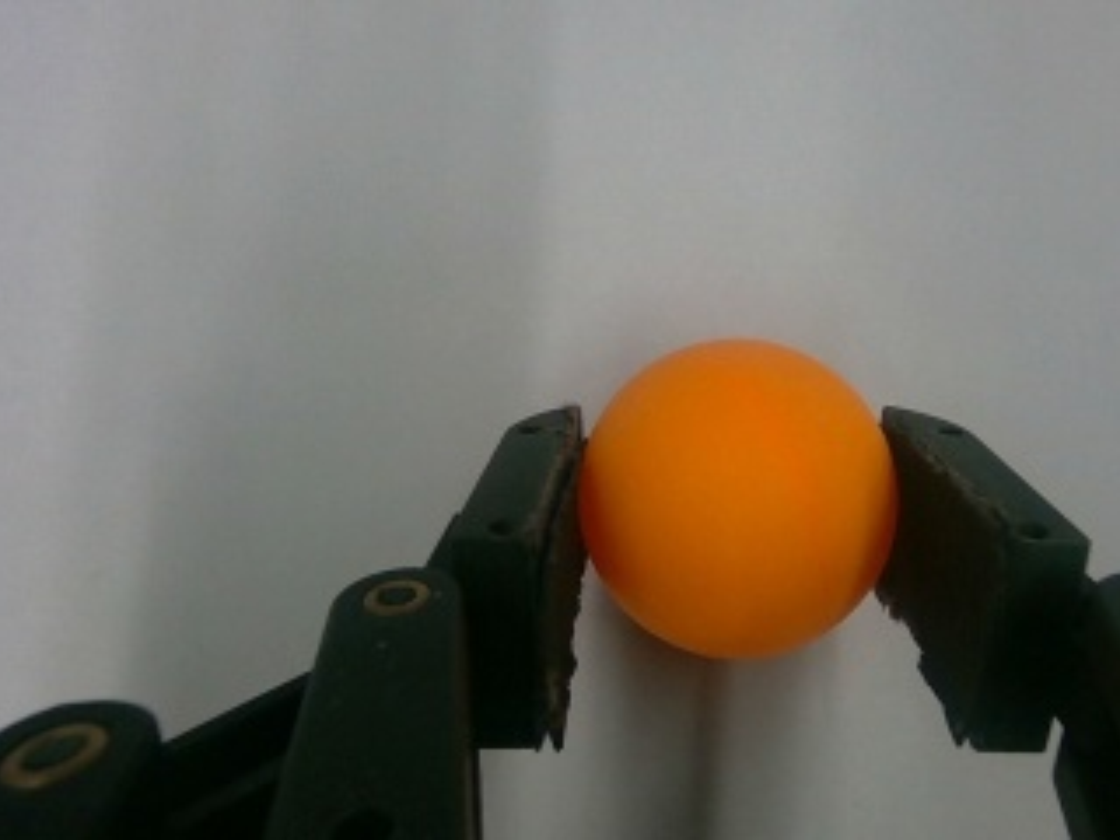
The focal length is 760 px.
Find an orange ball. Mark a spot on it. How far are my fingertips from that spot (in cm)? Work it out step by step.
Where the fingertips would meet: pixel (730, 470), depth ≈ 11.4 cm
Orange ball: pixel (740, 481), depth ≈ 7.5 cm
Forward = object depth − fingertip depth = 7.5 − 11.4 = -3.9 cm
Right of the fingertips ≈ -0.2 cm
Down from the fingertips ≈ -0.1 cm
Total distance = √(forward² + right² + down²) = √((-3.9)² + (-0.2)² + (-0.1)²) = 3.9 cm
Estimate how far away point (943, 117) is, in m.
0.135
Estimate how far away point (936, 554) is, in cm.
8.0
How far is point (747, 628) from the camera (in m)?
0.077
